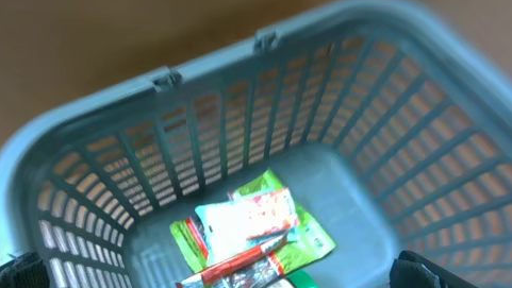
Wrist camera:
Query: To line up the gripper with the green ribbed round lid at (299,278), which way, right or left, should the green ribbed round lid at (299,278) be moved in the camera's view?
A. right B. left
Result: B.
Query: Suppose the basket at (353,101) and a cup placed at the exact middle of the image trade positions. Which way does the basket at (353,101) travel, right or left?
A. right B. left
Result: B.
